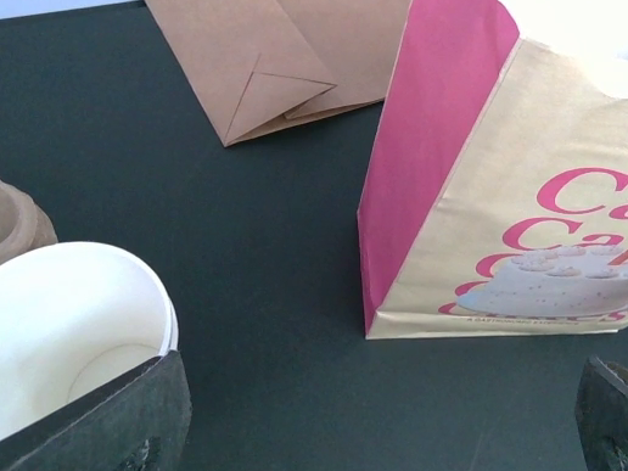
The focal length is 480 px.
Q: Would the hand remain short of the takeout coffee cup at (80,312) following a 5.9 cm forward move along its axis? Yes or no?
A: yes
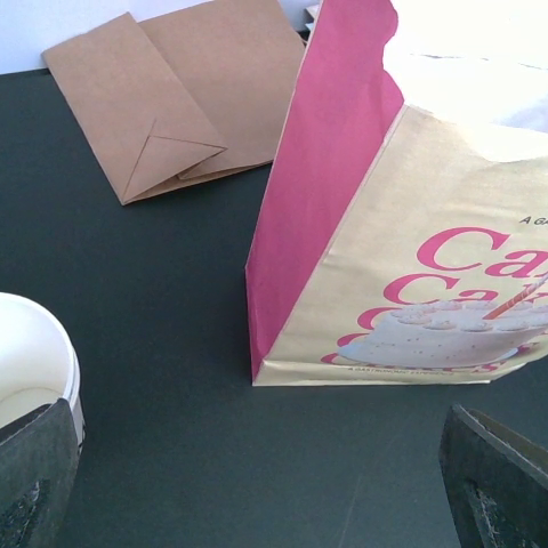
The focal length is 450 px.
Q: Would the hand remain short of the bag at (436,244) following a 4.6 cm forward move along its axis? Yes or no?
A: yes
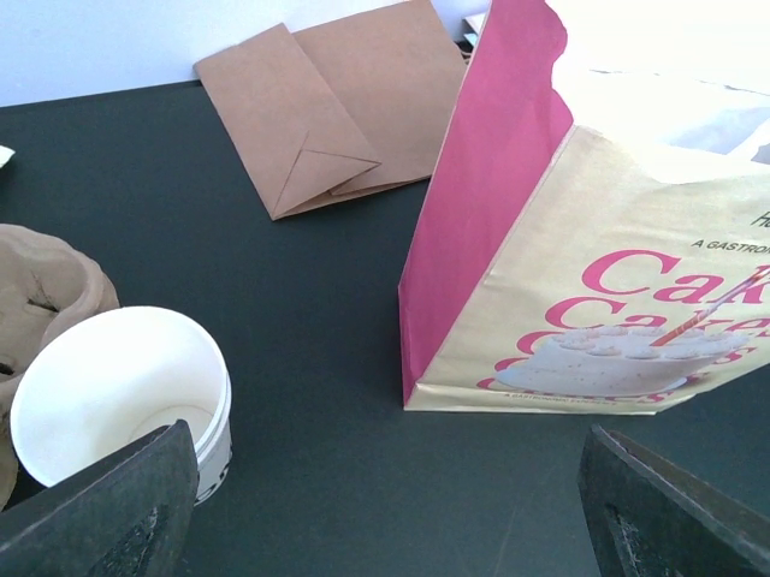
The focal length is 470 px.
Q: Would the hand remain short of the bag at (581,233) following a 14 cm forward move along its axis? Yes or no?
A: no
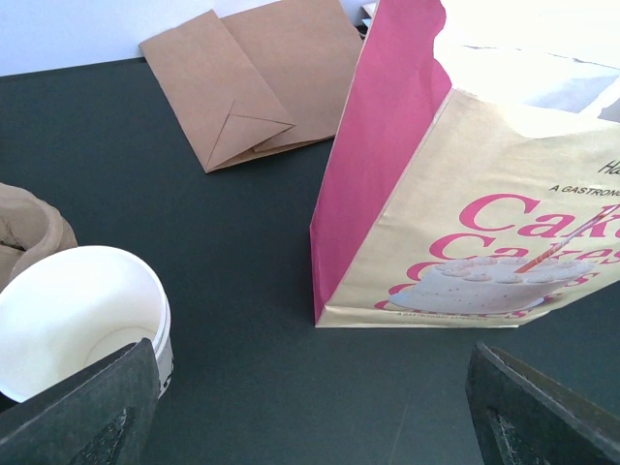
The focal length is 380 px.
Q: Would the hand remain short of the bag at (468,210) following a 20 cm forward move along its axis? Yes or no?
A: no
